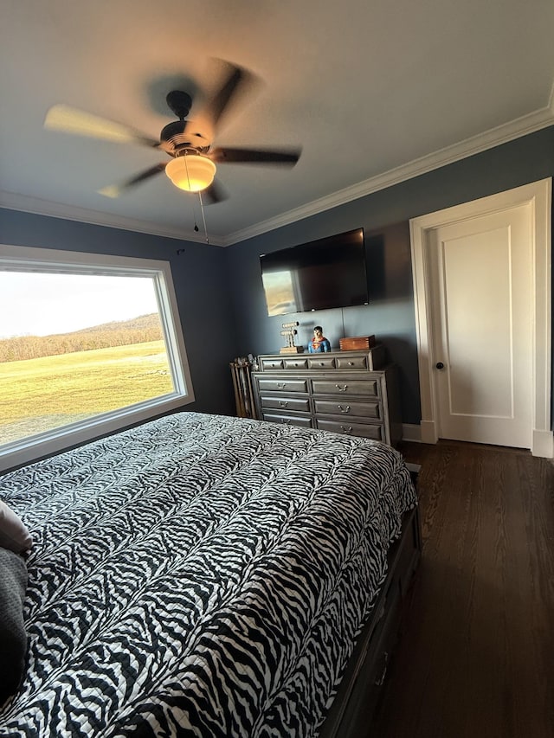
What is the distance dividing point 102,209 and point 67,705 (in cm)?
323

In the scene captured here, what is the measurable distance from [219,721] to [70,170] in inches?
112

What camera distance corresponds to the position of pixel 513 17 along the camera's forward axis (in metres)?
1.35

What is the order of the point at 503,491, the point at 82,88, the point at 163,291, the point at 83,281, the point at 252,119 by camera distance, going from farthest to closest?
the point at 163,291, the point at 83,281, the point at 503,491, the point at 252,119, the point at 82,88

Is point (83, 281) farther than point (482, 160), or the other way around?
point (83, 281)

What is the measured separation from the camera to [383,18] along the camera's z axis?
1.29 meters

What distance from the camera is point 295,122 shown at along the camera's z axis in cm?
188

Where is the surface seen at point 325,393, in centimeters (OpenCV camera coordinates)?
(48, 24, 307)

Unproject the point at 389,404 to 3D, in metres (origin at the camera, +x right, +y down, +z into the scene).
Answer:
(1.03, 0.32, 2.79)

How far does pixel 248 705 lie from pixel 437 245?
125 inches

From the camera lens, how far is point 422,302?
2812 mm

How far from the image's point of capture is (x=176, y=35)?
4.11 feet

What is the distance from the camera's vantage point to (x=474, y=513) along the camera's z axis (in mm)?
1998

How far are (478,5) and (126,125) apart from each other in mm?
1740

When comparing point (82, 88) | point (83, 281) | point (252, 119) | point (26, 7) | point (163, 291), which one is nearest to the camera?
point (26, 7)

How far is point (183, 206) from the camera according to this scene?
9.41 feet

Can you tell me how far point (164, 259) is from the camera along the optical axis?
3.39 meters

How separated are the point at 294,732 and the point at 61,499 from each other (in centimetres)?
124

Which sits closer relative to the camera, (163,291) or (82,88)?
(82,88)

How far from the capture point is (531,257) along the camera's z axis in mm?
2354

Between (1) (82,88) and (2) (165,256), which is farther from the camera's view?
(2) (165,256)

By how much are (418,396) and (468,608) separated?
1897 mm

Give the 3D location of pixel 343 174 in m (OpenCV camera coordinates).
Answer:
(0.57, -1.68, 2.64)
